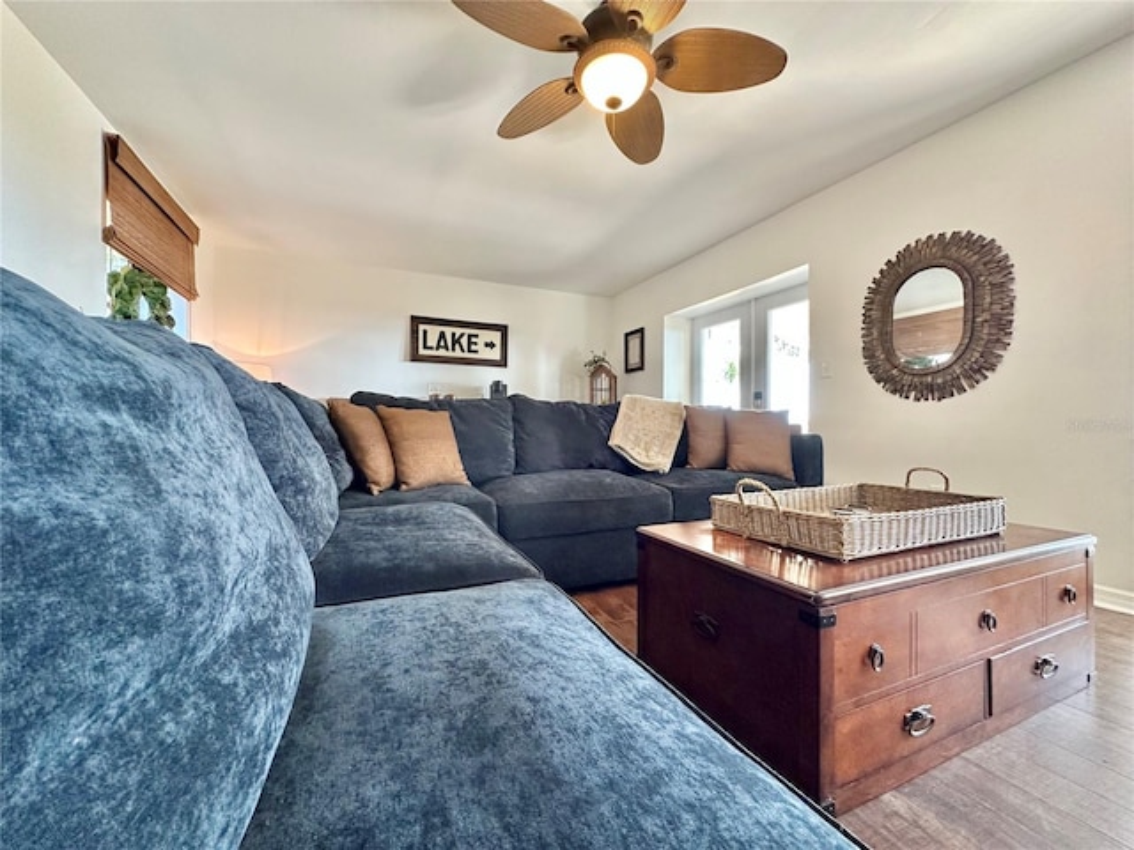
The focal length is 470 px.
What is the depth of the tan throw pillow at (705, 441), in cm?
281.6
